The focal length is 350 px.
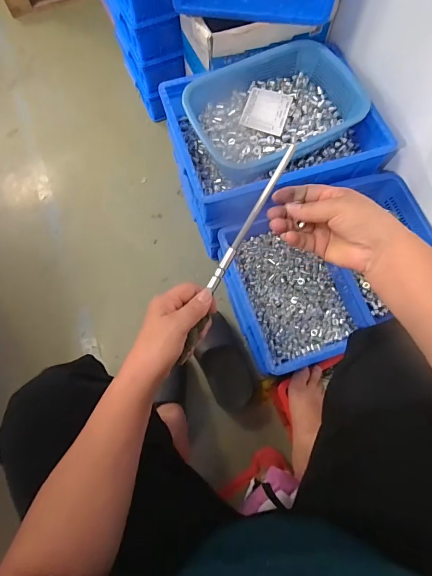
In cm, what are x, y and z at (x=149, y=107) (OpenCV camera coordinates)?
(-20.1, -54.5, 99.7)

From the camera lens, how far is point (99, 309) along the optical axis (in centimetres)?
90.3

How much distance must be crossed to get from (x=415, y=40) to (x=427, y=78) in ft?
0.229

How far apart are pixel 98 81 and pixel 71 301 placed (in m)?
0.816

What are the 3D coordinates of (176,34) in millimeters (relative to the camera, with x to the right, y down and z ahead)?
(-102, -649, 825)

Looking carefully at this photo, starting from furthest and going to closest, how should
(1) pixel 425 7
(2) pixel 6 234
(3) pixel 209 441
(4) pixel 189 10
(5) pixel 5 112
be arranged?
1. (5) pixel 5 112
2. (2) pixel 6 234
3. (3) pixel 209 441
4. (4) pixel 189 10
5. (1) pixel 425 7

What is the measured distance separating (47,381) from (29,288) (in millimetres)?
529

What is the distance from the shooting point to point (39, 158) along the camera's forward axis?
1060mm

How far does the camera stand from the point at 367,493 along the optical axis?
0.446 meters

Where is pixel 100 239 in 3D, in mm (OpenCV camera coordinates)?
(-317, -136, 935)

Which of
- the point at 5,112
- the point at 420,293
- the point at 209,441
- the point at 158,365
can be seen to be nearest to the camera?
the point at 420,293

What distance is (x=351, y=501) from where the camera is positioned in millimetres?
448

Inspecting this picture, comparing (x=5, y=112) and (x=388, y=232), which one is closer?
(x=388, y=232)

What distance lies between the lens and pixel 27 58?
112.4 cm

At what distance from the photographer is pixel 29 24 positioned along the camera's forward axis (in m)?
1.149

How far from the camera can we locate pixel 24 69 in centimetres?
111.8

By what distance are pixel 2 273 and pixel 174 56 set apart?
72.4cm

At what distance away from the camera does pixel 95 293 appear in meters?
0.910

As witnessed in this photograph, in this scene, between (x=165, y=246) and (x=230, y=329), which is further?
(x=165, y=246)

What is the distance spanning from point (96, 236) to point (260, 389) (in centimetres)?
57.8

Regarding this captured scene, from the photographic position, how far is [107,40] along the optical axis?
1.186 m

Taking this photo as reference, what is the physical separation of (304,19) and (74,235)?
0.734 m

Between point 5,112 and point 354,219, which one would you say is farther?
point 5,112
